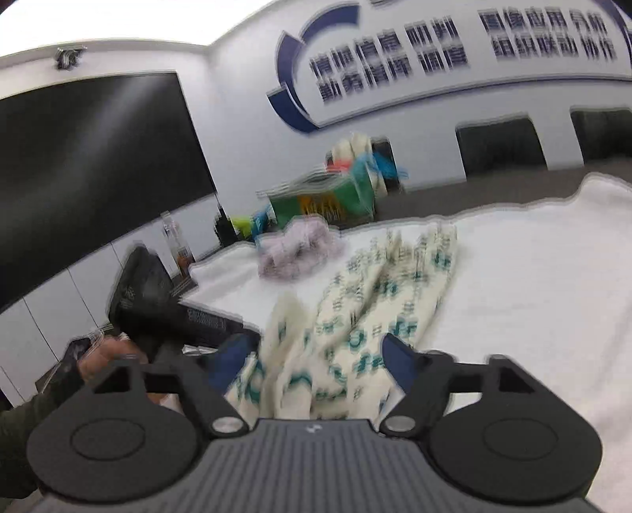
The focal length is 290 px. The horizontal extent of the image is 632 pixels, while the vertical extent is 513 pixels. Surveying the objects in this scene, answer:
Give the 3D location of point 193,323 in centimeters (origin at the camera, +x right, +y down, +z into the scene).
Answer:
(-10.5, 4.6, 23.1)

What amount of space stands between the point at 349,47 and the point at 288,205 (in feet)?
7.232

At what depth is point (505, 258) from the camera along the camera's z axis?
0.375 m

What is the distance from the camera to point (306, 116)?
8.330 ft

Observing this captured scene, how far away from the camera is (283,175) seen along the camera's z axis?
291.6 centimetres

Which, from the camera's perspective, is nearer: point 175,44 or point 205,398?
point 205,398

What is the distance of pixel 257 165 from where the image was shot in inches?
117.58

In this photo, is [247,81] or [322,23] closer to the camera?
[322,23]

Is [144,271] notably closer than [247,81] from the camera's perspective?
Yes

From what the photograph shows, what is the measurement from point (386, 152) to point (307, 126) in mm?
1167

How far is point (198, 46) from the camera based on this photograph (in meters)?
2.343

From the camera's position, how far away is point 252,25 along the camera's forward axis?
2224 mm

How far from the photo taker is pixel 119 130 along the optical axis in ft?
5.723

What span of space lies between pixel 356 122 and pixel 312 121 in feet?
1.408

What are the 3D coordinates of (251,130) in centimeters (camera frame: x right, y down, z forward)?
(-69.6, -146.6, 282.1)

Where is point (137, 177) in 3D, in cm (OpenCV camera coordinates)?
(-141.6, -71.7, 192.3)

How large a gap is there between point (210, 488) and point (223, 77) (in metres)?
3.527

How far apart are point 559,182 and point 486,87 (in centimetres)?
186.3

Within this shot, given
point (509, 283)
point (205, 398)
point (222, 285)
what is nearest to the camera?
point (205, 398)

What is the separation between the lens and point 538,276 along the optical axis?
30.6 cm

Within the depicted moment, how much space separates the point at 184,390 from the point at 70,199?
7.091ft

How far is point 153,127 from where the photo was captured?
203.0 centimetres

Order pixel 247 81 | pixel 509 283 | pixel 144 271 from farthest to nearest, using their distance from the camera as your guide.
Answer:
pixel 247 81, pixel 509 283, pixel 144 271
